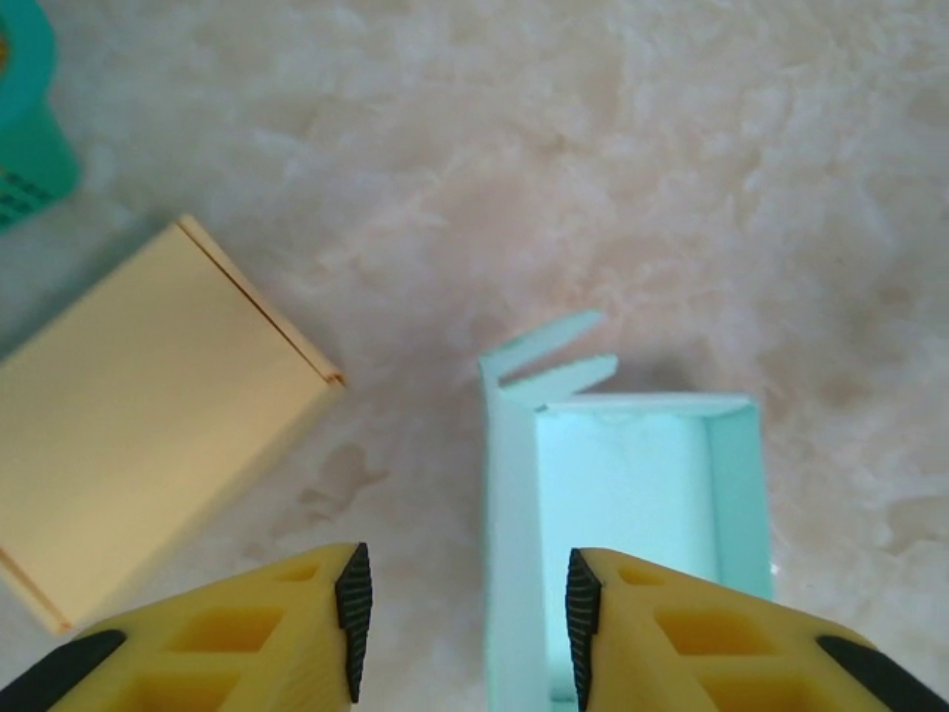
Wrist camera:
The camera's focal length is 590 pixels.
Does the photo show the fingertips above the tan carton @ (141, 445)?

No.

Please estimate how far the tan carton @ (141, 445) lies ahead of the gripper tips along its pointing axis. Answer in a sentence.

Measured along the approach axis, the fingertips are short of the tan carton @ (141, 445) by 13.2 centimeters.

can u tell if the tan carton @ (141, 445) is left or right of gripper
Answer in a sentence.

To bring the tool in line with the tan carton @ (141, 445), nudge it left.

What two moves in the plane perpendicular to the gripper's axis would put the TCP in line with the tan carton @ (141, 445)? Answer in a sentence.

In the gripper's own frame, pointing the fingers straight at the tan carton @ (141, 445) calls for a shift of 13.7 centimeters left and 6.6 centimeters down.

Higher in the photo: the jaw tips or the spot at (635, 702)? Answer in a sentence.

In the photo, the jaw tips appear higher than the spot at (635, 702).

